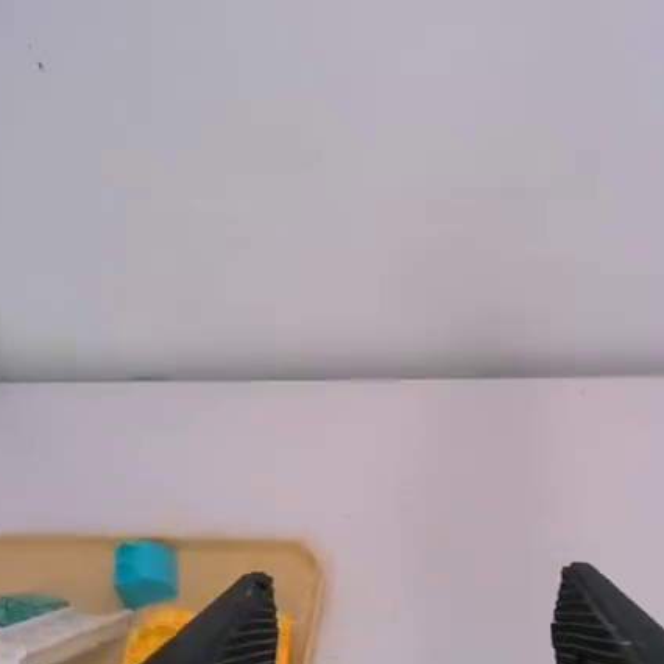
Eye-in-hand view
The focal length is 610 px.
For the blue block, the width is four centimetres.
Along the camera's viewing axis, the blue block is thirty-nine centimetres out.
